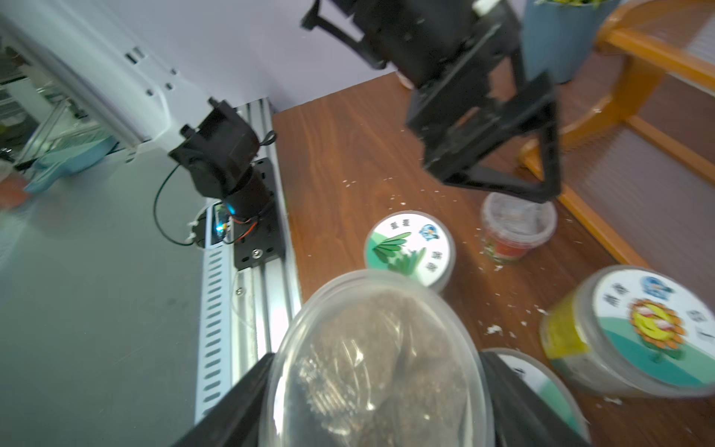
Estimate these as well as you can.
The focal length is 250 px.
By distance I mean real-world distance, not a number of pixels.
Between point [267, 59] and point [567, 145], how far is it?
Answer: Approximately 58.0 cm.
Point [205, 176] and point [376, 188]: distance?
Answer: Approximately 23.4 cm.
Let me know the depth of point [205, 176].
Answer: Approximately 30.0 cm.
Say the depth of point [267, 59].
Answer: Approximately 53.4 cm.
In this picture, how far from the camera is point [467, 278]?
Answer: Approximately 30.7 cm.
Based on this photo, what's the distance between point [467, 278] and point [464, 40]?
Answer: Approximately 23.8 cm.
Depth reading at point [464, 40]?
Answer: Approximately 14.1 cm.
